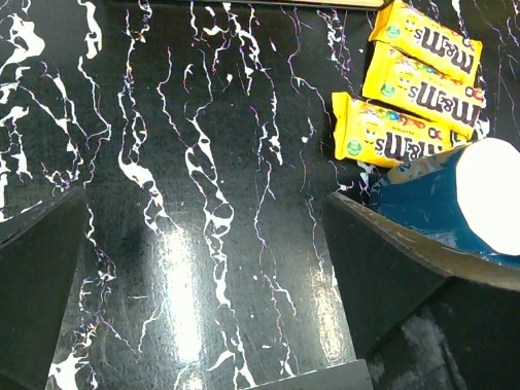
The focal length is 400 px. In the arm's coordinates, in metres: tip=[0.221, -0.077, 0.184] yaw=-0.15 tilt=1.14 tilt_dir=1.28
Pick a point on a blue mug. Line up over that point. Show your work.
Blue mug: at (468, 206)
Going straight down, the gripper lands at: (142, 226)
Gap right in the picture ≈ 0.205 m
Gap up in the picture ≈ 0.012 m
Picture right, in the arm's axes = (cos(yaw), sin(yaw)) = (cos(-0.15), sin(-0.15)) = (0.989, -0.149)
Picture up, in the arm's axes = (-sin(yaw), cos(yaw)) = (0.149, 0.989)
Move = gap right · picture right + gap up · picture up = 0.205 · (0.989, -0.149) + 0.012 · (0.149, 0.989) = (0.205, -0.019) m
Target = tip + move = (0.221, -0.077) + (0.205, -0.019) = (0.426, -0.096) m
Length of the move = √(0.205² + (-0.019)²) = 0.206 m
Lined up before moving (within 0.02 m)? 0.206 ≥ 0.02, so no
